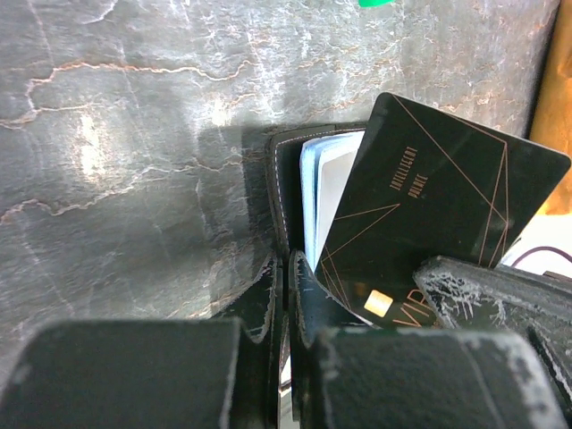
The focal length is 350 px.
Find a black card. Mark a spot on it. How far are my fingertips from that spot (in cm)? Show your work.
Where the fingertips would meet: at (286, 261), depth: about 14.9 cm
Black card: at (445, 185), depth: about 11.8 cm
Ahead = object depth - fingertip depth = 11.8 - 14.9 = -3.1 cm
Right of the fingertips: about 5.4 cm
Down from the fingertips: about -3.0 cm
Distance = sqrt(ahead^2 + right^2 + down^2) = sqrt((-3.1)^2 + 5.4^2 + (-3.0)^2) = 6.9 cm
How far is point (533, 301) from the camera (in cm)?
10.4
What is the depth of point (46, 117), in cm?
8.9
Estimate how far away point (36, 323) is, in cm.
9.9
